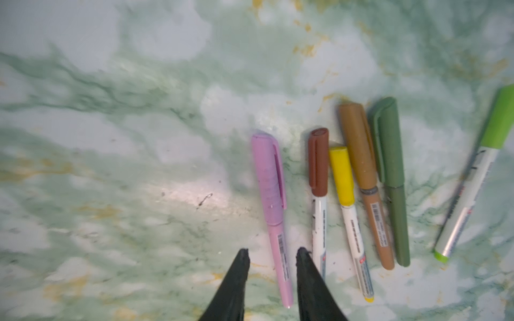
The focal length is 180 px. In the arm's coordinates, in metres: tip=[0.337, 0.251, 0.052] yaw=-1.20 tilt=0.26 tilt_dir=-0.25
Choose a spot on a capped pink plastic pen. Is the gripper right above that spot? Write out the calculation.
Capped pink plastic pen: pixel (268, 177)
Spot straight below the gripper: (262, 218)
Error right in the image ~ 0.004 m
Error up in the image ~ 0.032 m
Image right, in the arm's axes = (cos(yaw), sin(yaw)) = (cos(-1.20), sin(-1.20)) = (0.362, -0.932)
Image up, in the arm's axes = (-sin(yaw), cos(yaw)) = (0.932, 0.362)
Move = error right * image right + error up * image up = 0.004 * (0.362, -0.932) + 0.032 * (0.932, 0.362) = (0.031, 0.008) m
Goal = tip + move = (0.337, 0.251) + (0.031, 0.008) = (0.368, 0.259) m
Length of the move = sqrt(0.031**2 + 0.008**2) = 0.032 m
Lined up (within 0.02 m)? 0.032 >= 0.02, so no
